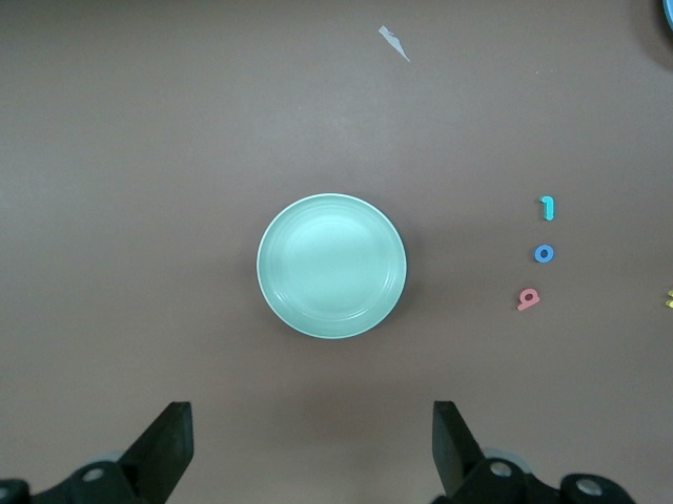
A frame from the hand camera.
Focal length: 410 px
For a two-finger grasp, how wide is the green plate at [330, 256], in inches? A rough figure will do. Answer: 8
